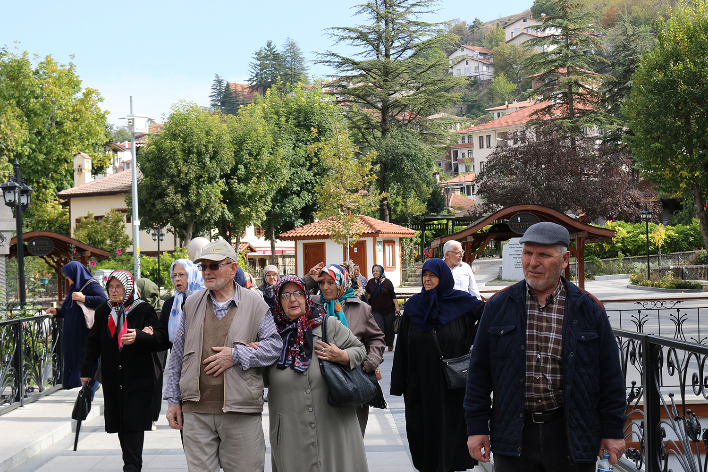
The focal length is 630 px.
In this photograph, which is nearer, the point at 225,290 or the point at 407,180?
the point at 225,290

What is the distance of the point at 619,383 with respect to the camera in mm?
3049

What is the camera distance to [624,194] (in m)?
37.5

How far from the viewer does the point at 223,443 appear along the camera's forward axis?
13.2 ft

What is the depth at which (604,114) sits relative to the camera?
4384 cm

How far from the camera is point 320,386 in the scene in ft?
13.4

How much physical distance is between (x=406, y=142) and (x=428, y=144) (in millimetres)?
3761

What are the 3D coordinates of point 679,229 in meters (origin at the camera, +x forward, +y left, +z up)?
(38.75, -20.16, 0.42)

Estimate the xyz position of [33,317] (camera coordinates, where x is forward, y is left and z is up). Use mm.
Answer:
(9172, 4688, -1192)

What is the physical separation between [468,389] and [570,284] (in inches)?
30.1

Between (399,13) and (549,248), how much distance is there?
135 ft

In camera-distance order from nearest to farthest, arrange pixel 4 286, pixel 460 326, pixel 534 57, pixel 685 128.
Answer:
1. pixel 460 326
2. pixel 4 286
3. pixel 685 128
4. pixel 534 57

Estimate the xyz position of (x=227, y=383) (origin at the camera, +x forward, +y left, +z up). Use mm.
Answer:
(3963, 802, -933)

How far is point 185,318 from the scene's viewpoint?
4227 millimetres

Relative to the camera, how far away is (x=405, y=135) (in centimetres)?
4103

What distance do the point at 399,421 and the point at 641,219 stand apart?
114ft

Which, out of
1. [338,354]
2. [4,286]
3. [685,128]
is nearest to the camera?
[338,354]

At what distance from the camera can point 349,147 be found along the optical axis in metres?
29.3

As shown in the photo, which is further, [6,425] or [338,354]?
[6,425]

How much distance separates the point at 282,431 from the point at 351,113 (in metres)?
40.7

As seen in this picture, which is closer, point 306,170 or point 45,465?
point 45,465

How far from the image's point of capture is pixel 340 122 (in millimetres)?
38938

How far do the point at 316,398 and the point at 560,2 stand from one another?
47971 millimetres
